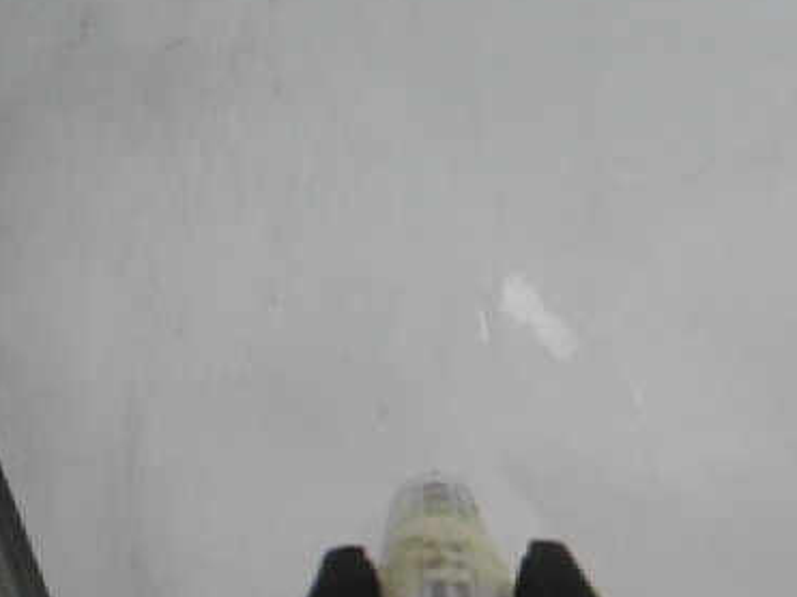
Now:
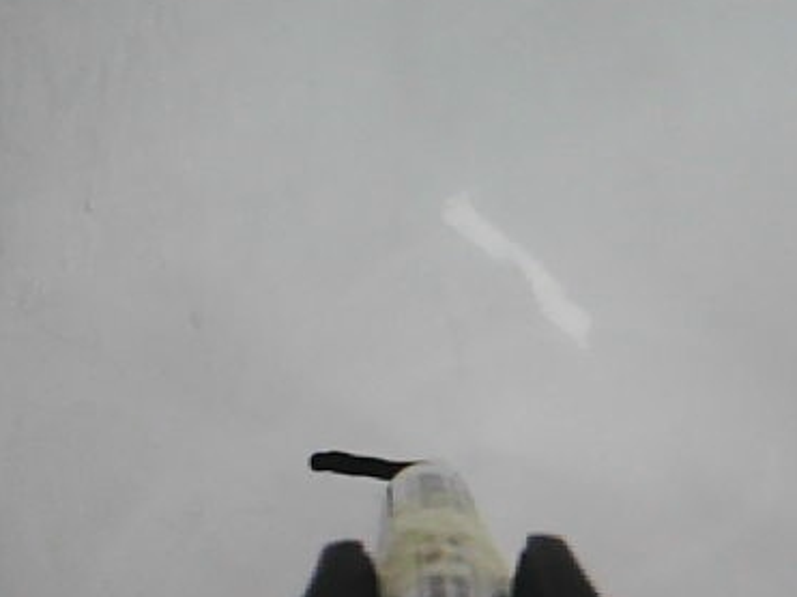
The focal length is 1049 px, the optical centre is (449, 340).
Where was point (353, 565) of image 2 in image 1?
on the gripper
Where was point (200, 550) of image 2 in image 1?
out of view
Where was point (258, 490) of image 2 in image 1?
out of view
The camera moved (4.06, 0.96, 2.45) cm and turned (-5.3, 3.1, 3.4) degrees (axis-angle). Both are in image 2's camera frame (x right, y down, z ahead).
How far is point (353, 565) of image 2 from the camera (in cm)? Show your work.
Same point in image 1: it moves with the camera, so can't triangulate
Depth ~ 10.7 cm
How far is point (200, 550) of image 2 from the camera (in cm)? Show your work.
Same point in image 1: out of view, so can't triangulate
Depth ~ 23.5 cm
